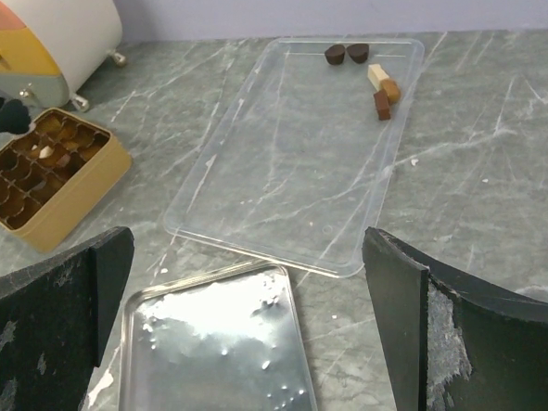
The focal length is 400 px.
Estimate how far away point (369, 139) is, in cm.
50.4
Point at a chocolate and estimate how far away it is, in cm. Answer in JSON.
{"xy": [335, 53], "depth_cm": 59.9}
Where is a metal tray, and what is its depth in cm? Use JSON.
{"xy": [215, 357], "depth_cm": 39.0}
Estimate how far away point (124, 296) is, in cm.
45.9
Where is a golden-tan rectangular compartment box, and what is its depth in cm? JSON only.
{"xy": [51, 173], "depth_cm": 54.5}
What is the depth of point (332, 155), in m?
0.504
